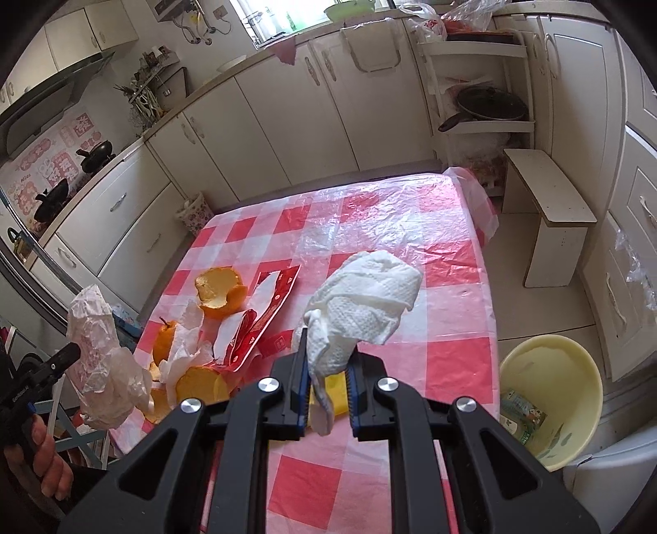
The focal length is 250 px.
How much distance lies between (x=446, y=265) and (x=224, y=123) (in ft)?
4.026

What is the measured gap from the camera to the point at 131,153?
989 mm

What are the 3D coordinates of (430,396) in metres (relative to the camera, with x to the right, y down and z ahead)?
(0.078, 0.092, 0.167)

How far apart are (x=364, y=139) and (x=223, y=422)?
112.7cm

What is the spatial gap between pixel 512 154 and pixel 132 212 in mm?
1723

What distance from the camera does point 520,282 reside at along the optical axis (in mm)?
591

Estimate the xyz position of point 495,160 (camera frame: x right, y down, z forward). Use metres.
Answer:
(0.611, -0.421, 0.706)

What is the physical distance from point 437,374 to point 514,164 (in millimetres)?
712

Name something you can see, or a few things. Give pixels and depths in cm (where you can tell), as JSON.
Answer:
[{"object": "checked worktop", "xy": [447, 312], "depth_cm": 20.6}, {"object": "yellow basin", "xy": [575, 361]}, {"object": "white paper towel", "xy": [365, 295], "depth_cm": 10.1}]

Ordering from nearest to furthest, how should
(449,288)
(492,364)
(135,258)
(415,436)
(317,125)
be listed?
(415,436), (492,364), (449,288), (317,125), (135,258)

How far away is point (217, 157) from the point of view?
1162 mm

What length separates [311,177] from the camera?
47.33 inches

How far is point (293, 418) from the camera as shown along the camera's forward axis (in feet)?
0.218

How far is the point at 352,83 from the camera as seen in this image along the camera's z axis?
77.7 cm

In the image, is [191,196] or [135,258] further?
[191,196]

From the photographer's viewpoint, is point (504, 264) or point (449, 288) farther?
point (504, 264)

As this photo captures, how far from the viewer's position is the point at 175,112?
3.072 feet

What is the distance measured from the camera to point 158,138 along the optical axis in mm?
1063
